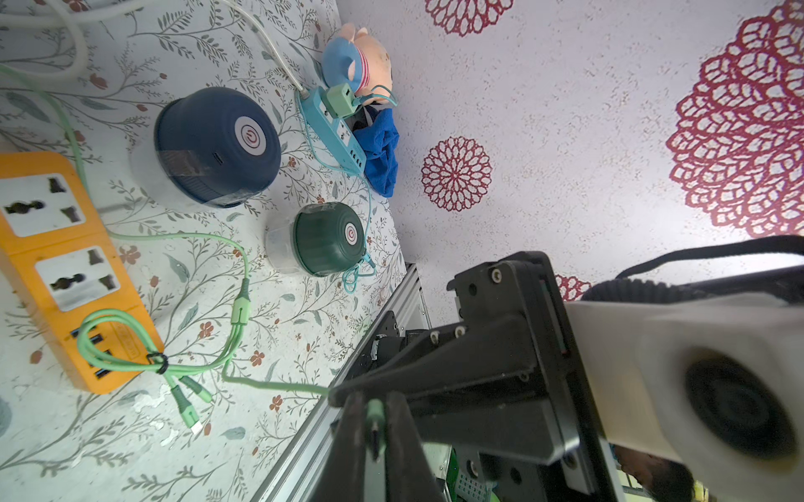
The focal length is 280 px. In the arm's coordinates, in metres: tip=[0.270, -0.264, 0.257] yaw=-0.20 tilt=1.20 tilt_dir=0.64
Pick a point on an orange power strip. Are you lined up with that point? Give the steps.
Orange power strip: at (63, 267)
Spot straight below the gripper: (121, 373)
Offset right in the image ≈ -0.045 m
Offset up in the image ≈ 0.064 m
Image right, in the arm's axes = (cos(yaw), sin(yaw)) = (cos(-0.20), sin(-0.20)) = (0.980, -0.199)
Image up, in the arm's axes = (-sin(yaw), cos(yaw)) = (0.199, 0.980)
Move = offset right * image right + offset up * image up = -0.045 * (0.980, -0.199) + 0.064 * (0.199, 0.980) = (-0.031, 0.072) m
Target = tip + move = (0.270, -0.264) + (-0.031, 0.072) = (0.239, -0.192) m
Distance to move = sqrt((-0.031)^2 + 0.072^2) = 0.078 m
Lined up (within 0.02 m)? 0.078 >= 0.02, so no
